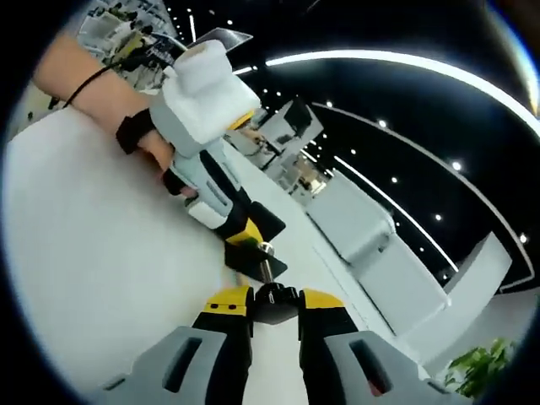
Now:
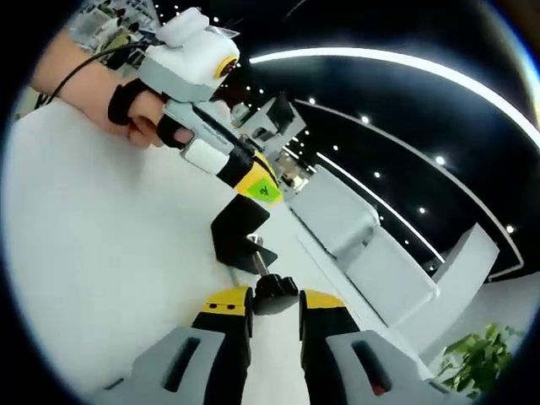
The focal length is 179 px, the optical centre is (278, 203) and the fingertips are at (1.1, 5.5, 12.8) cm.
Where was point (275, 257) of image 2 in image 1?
[285, 268]
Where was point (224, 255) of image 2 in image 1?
[233, 262]
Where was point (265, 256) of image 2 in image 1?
[274, 265]
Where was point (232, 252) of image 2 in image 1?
[241, 260]
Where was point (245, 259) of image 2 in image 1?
[252, 266]
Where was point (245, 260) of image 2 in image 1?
[252, 267]
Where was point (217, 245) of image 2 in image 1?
[227, 251]
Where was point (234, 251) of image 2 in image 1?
[243, 257]
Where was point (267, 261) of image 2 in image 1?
[276, 272]
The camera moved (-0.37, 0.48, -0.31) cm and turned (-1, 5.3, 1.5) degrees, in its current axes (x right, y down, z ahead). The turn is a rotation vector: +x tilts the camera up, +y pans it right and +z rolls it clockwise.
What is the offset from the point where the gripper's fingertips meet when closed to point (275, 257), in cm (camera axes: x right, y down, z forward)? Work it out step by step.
Match in image 1: (285, 268)
Lens distortion: small
Corrected for the turn = (285, 268) rotated by (1, -5.3, -1.5) degrees = (270, 265)
Shift in y = 265 − 257 = 8 px, too small to triangulate
Depth ≈ 16.4 cm
Right of the camera ≈ -0.3 cm
Down from the camera ≈ 5.1 cm
Offset = (right, down, depth) − fingertips = (-0.3, 5.1, 16.4) − (1.1, 5.5, 12.8) = (-1.4, -0.4, 3.6) cm
Would closing now pinch that exact spot? no
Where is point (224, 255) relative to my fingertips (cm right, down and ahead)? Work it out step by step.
Match in image 1: (233, 262)
Lens distortion: small
Corrected for the turn = (233, 262) rotated by (1, -5.3, -1.5) degrees = (217, 262)
Shift in x = 217 − 224 = -7 px, too small to triangulate
Depth ≈ 14.2 cm
Right of the camera ≈ -4.5 cm
Down from the camera ≈ 4.4 cm
Offset = (right, down, depth) − fingertips = (-4.5, 4.4, 14.2) − (1.1, 5.5, 12.8) = (-5.6, -1.1, 1.4) cm
Would closing now pinch that exact spot? no
